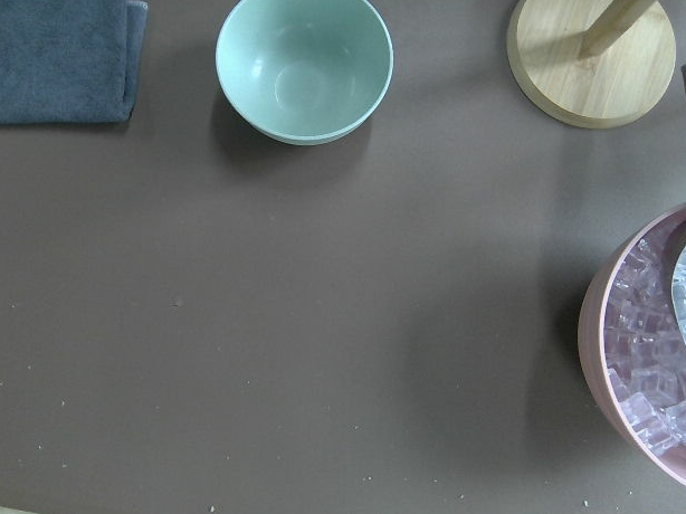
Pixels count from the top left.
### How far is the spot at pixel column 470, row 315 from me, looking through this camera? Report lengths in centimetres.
Around 42.4 cm.

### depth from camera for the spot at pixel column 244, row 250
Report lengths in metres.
Close to 0.424 m.

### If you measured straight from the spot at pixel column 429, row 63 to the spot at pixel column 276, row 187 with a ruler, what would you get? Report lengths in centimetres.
Around 17.5 cm.

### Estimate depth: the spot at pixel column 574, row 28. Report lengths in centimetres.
It's 45.3 cm away.

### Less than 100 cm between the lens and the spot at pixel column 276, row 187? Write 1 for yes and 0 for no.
1

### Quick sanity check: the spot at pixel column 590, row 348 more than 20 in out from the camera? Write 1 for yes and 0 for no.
0

